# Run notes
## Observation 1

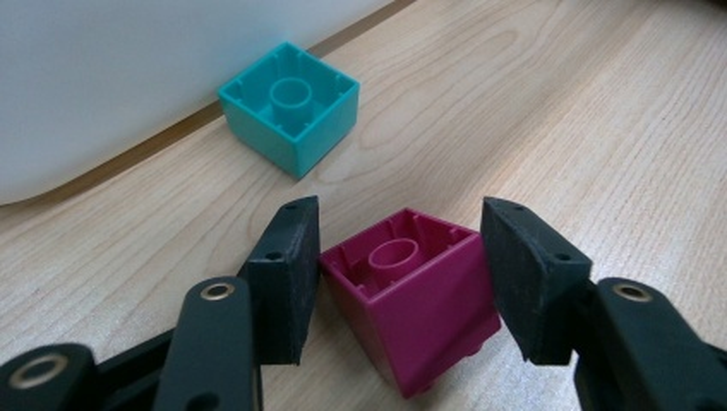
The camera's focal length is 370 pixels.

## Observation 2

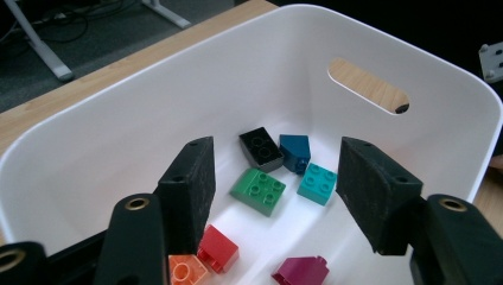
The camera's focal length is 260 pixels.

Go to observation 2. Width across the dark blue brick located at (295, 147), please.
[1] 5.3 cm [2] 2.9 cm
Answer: 2
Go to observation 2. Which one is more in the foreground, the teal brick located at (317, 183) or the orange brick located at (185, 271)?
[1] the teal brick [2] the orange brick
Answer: 2
